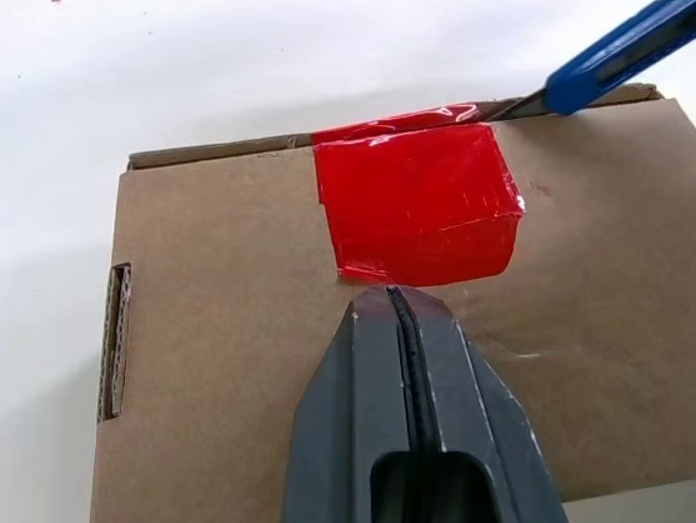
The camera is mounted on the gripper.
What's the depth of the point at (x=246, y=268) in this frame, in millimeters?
112 millimeters.
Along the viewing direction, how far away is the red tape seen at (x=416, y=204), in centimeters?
11.7 centimeters.
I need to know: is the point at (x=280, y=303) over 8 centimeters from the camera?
Yes.
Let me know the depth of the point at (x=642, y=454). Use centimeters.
8.8 centimeters.
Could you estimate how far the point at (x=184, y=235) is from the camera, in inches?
4.6 inches.
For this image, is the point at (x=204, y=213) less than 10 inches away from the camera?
Yes.
